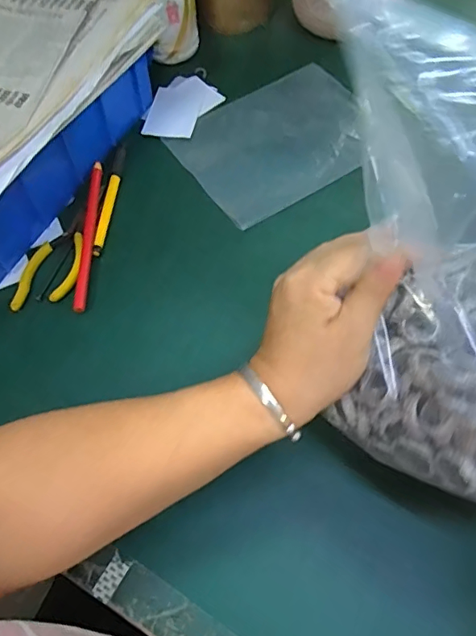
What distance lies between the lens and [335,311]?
0.27 metres

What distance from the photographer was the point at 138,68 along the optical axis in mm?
480

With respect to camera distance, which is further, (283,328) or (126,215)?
(126,215)

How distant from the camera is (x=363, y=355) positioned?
27.2cm

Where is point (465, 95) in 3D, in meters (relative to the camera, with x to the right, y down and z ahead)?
(0.088, -0.086, 0.192)

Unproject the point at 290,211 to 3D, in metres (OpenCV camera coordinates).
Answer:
(0.048, -0.098, 0.461)

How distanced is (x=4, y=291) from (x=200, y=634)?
1.005 feet

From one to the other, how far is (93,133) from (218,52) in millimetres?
222

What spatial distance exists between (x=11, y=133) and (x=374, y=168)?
11.20 inches

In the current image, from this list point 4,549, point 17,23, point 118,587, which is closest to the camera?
point 4,549

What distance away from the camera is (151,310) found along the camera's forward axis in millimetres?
417

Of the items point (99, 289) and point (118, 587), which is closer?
point (118, 587)

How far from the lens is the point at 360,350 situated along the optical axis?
269 millimetres

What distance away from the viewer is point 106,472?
25.7 cm

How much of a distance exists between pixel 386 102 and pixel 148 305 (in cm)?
26.0

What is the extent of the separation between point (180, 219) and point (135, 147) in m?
0.10

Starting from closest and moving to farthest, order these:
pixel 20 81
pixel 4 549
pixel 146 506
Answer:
pixel 4 549 < pixel 146 506 < pixel 20 81

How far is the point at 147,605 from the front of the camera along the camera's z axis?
315 millimetres

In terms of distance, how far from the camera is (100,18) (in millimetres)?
438

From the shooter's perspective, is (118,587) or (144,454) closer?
(144,454)

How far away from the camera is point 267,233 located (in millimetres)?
453

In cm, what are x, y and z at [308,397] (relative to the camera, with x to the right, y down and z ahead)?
(3.7, 4.3, 26.8)

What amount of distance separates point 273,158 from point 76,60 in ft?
0.64
